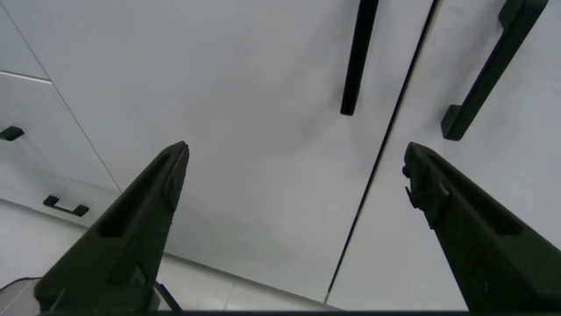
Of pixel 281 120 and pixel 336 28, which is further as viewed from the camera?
pixel 281 120

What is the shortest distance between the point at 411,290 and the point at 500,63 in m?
0.37

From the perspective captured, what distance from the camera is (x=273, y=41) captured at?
0.24 m

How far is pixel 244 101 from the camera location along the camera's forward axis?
0.29 m

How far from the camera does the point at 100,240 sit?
7.2cm

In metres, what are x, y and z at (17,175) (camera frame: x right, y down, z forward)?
(-0.531, 0.037, 0.582)

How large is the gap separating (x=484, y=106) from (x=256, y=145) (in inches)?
8.47

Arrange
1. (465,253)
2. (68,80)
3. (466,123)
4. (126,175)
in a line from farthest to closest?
(126,175), (68,80), (466,123), (465,253)

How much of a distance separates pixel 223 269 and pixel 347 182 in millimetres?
405

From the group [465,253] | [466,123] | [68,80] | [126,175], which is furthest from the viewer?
[126,175]

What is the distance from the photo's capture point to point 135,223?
0.253 ft

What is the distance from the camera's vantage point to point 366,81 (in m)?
0.24

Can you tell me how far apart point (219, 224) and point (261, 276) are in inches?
6.69

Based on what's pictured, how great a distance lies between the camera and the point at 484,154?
251 millimetres

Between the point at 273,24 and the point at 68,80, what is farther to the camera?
the point at 68,80

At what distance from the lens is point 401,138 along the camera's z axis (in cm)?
26.5

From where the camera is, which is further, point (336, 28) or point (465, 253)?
point (336, 28)

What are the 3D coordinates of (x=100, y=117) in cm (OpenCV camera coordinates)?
(-23.3, -5.2, 37.5)

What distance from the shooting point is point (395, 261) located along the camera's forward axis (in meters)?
0.40

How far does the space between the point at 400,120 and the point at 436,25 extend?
81 mm

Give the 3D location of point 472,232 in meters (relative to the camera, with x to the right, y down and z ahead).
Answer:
(0.055, 0.021, 0.081)

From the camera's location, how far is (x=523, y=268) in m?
0.07

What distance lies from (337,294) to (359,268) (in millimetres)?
118
